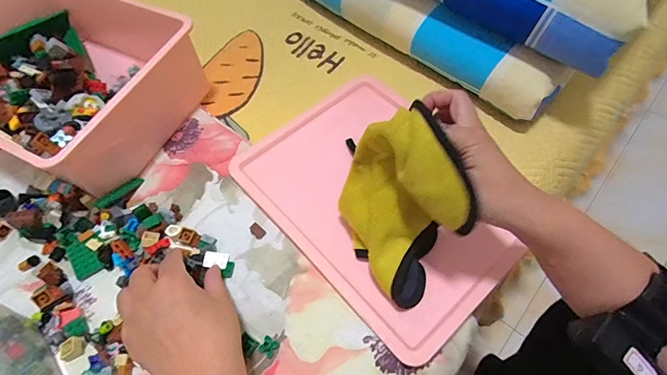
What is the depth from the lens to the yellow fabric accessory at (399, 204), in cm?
34.4
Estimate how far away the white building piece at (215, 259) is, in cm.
40.9
